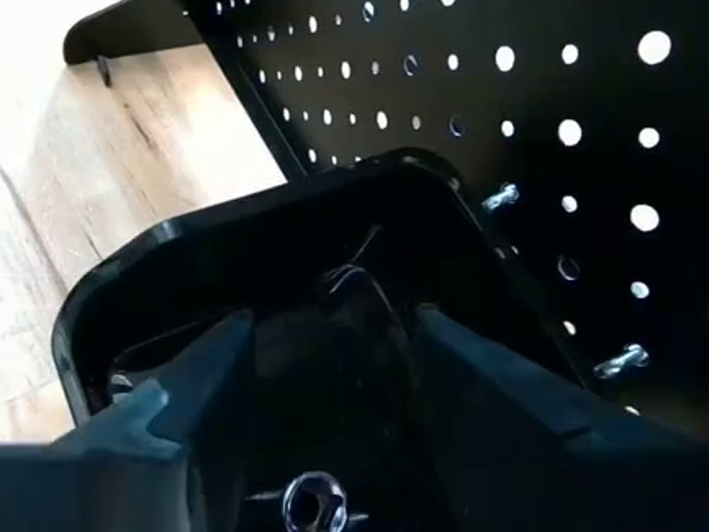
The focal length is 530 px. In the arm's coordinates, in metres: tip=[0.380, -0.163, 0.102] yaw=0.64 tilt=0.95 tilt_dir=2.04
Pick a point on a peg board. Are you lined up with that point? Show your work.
Peg board: pixel (583, 66)
Where the gripper would land if lowered straight down: (245, 444)
Error right in the picture ≈ 0.049 m
Error up in the picture ≈ 0.052 m
Picture right, in the arm's axes = (cos(yaw), sin(yaw)) = (cos(0.64), sin(0.64)) = (0.802, 0.597)
Picture up, in the arm's axes = (-sin(yaw), cos(yaw)) = (-0.597, 0.802)
Move = error right × picture right + error up × picture up = 0.049 × (0.802, 0.597) + 0.052 × (-0.597, 0.802) = (0.008, 0.071) m
Target = tip + move = (0.380, -0.163) + (0.008, 0.071) = (0.388, -0.092) m
Distance to move = √(0.008² + 0.071²) = 0.071 m
Lined up (within 0.02 m)? 0.071 ≥ 0.02, so no
